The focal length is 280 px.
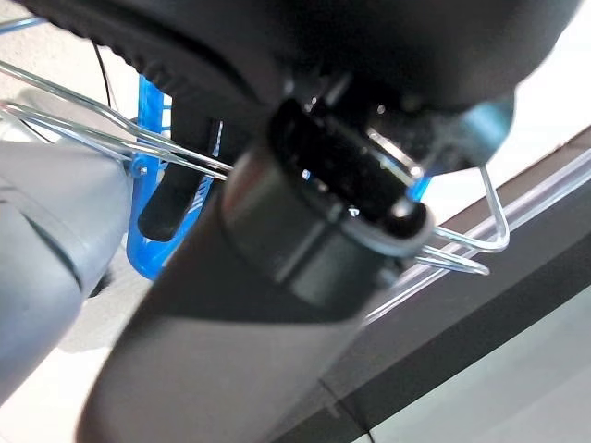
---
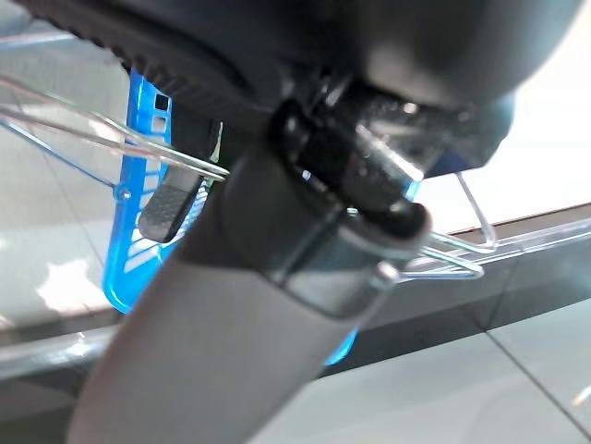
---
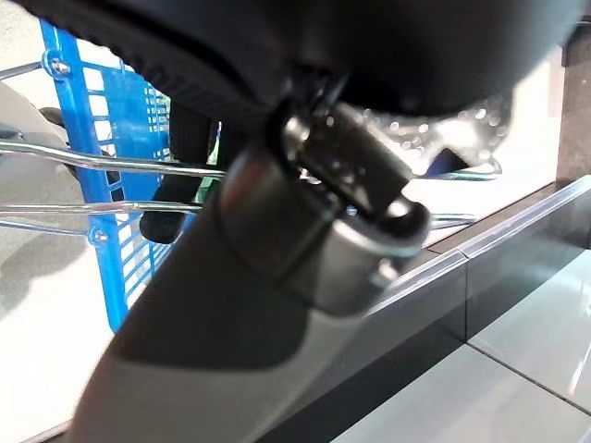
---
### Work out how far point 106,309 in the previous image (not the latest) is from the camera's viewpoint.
From where the picture was taken, point 106,309 in the previous image (not the latest) is about 599mm away.

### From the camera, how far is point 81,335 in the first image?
In camera coordinates, point 81,335 in the first image has a depth of 582mm.

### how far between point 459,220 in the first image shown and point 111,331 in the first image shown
The estimated distance from point 111,331 in the first image shown to point 459,220 in the first image shown is 793mm.

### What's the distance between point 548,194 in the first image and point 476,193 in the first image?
The real-world distance between point 548,194 in the first image and point 476,193 in the first image is approximately 125mm.

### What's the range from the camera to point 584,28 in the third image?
The camera is separated from point 584,28 in the third image by 937mm.

